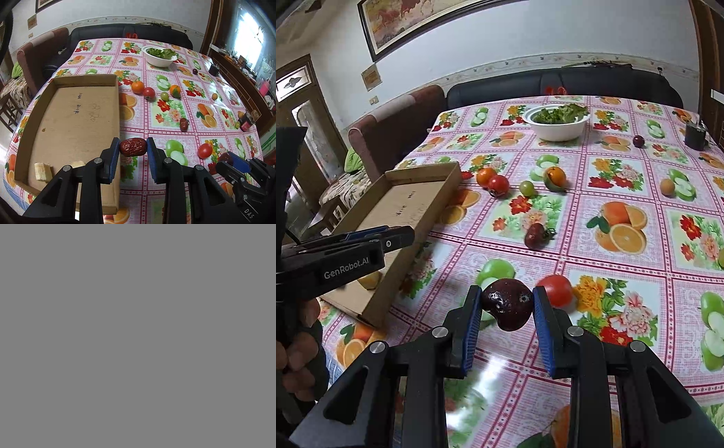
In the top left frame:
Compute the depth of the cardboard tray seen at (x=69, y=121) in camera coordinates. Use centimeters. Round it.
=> about 20cm
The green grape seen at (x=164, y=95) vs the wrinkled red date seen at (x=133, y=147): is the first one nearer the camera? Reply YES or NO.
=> NO
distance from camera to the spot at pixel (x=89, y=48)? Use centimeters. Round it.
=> about 43cm
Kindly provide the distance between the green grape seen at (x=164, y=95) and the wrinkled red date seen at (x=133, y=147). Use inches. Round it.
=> about 8in
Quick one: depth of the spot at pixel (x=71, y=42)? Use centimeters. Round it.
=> about 112cm
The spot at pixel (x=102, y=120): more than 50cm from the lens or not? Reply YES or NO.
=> NO
